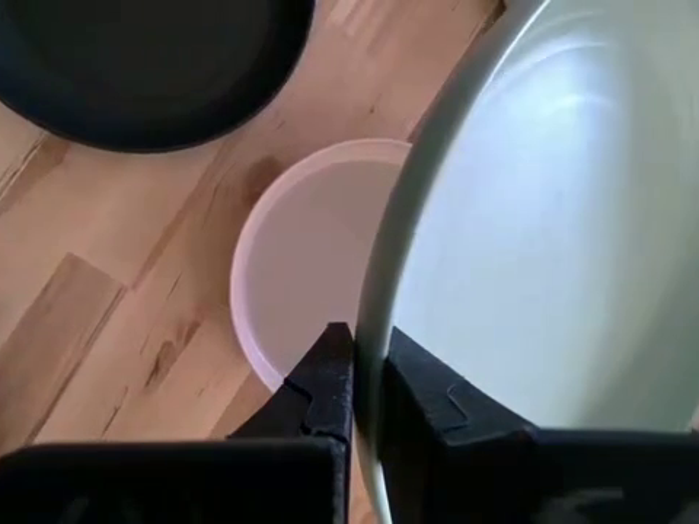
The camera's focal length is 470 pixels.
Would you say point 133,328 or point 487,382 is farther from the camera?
Point 133,328
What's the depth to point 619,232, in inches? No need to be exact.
6 inches
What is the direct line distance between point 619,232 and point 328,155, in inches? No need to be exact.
7 inches
